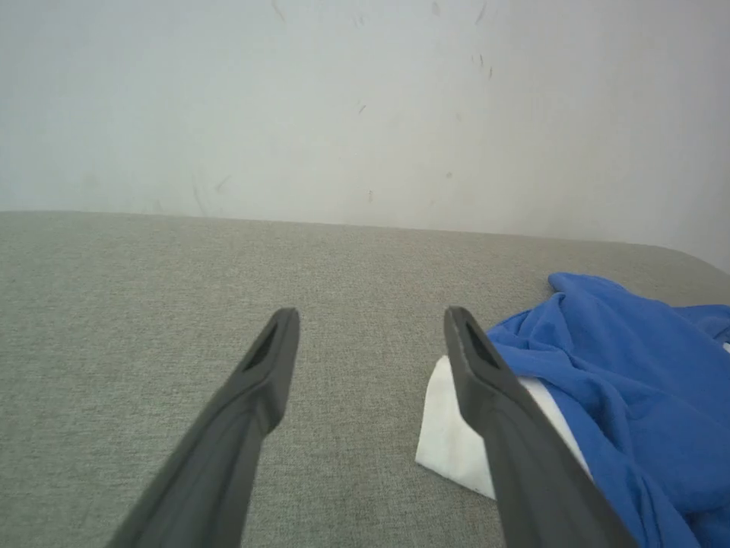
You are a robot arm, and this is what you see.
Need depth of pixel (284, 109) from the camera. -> 53 cm.
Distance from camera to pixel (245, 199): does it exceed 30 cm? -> Yes.
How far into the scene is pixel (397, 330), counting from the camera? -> 28 cm.
